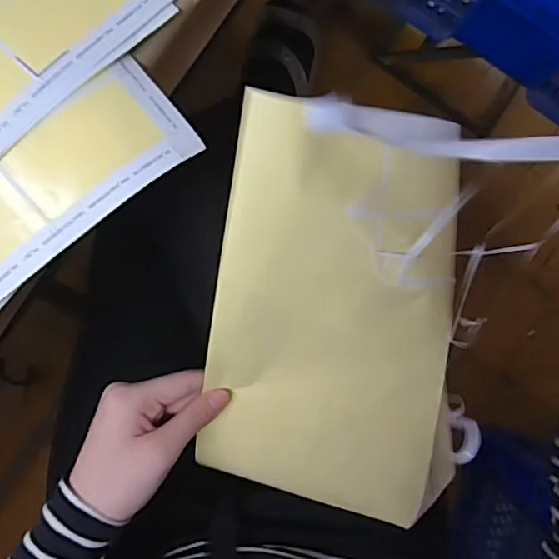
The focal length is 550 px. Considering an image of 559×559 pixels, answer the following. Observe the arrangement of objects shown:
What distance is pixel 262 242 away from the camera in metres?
0.33

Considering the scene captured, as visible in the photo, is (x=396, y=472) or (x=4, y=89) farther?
(x=396, y=472)

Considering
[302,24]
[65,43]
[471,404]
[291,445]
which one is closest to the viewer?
[65,43]

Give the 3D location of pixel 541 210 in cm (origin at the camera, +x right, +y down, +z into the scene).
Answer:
(17.2, -4.5, 34.2)

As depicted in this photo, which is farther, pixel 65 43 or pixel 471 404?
pixel 471 404

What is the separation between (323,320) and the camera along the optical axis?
36.4 cm

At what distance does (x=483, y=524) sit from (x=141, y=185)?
3.176ft

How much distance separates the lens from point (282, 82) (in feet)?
2.64

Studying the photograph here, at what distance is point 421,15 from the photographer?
581 mm

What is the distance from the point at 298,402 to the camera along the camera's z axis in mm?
399

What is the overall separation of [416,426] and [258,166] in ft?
0.80

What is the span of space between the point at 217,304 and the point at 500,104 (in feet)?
3.09

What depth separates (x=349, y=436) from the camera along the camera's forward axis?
41.5 cm

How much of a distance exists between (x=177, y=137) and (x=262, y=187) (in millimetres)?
69

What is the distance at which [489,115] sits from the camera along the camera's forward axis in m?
1.08

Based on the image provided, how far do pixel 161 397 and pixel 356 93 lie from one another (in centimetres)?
90.7

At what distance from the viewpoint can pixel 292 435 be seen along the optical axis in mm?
405

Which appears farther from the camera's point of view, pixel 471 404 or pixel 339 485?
pixel 471 404

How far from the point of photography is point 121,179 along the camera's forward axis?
32.8 cm

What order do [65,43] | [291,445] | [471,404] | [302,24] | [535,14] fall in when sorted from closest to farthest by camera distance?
[65,43], [291,445], [535,14], [302,24], [471,404]

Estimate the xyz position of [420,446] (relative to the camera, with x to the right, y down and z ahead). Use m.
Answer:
(0.111, 0.131, 0.424)

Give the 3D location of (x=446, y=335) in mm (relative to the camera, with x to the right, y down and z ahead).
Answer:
(126, 42, 402)

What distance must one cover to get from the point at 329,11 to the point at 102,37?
2.547 feet
